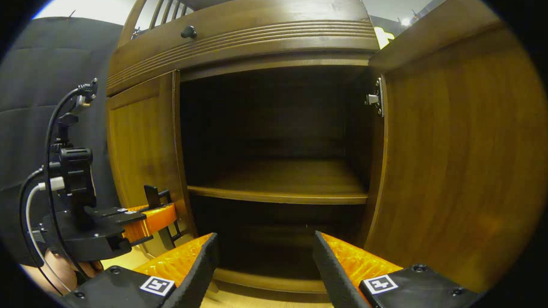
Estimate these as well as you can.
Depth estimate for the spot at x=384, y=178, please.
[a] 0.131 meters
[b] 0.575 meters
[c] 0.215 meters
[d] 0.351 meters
c
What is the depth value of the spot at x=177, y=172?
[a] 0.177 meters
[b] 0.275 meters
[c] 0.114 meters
b
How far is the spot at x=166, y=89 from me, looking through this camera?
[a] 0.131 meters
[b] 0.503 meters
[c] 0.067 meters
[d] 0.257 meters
d
